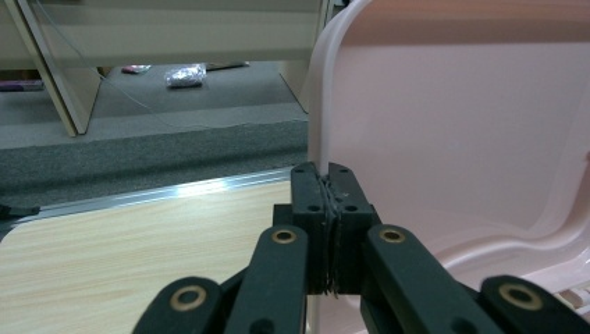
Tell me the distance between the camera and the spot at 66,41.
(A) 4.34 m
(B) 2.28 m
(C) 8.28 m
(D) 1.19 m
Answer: D
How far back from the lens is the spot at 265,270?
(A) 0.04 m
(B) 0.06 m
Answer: B
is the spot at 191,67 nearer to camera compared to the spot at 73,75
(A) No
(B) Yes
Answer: A
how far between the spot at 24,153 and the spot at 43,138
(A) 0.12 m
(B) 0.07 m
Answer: A
